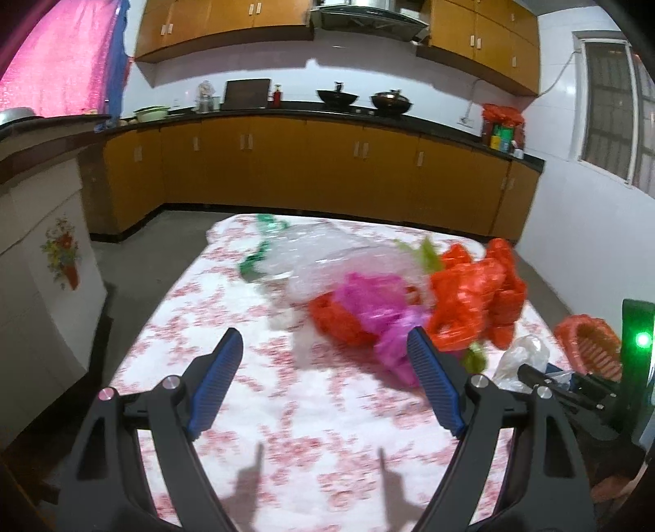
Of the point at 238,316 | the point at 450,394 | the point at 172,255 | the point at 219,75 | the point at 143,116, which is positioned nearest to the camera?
the point at 450,394

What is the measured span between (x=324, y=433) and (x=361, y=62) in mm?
2327

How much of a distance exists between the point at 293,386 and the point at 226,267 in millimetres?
208

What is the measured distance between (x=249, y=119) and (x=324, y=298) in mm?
1610

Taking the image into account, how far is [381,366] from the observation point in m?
0.22

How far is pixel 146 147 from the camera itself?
51.42 inches

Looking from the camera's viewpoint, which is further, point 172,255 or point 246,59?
point 246,59

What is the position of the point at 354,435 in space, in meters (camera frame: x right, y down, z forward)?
(0.022, 0.130, 0.163)

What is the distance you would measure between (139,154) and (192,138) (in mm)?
413

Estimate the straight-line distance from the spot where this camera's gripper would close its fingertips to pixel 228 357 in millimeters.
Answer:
55

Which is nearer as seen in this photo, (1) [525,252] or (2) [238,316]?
(2) [238,316]

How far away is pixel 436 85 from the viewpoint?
1609 millimetres

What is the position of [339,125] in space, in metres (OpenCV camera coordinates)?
(0.089, -0.904, 1.420)

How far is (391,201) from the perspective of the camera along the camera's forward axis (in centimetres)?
168.4

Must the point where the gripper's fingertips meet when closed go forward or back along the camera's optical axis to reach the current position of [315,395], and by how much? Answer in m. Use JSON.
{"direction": "forward", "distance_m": 0.062}

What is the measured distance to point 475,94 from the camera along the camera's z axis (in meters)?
1.59

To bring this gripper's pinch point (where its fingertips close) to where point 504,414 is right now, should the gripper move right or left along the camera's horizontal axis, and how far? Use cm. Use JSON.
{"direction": "right", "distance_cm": 5.9}

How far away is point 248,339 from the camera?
237mm

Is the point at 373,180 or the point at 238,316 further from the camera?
the point at 373,180

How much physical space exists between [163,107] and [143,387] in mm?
2444

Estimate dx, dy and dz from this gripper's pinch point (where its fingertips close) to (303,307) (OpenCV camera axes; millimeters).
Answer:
(-25, 11, 156)

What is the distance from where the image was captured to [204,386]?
70 millimetres

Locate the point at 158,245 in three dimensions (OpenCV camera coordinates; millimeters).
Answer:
(-1041, -137, 1308)

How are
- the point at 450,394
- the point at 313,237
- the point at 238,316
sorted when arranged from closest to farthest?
the point at 450,394, the point at 313,237, the point at 238,316

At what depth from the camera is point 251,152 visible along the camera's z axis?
1525mm

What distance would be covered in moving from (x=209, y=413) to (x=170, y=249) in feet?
4.96

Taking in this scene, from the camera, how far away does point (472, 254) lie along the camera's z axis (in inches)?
17.80
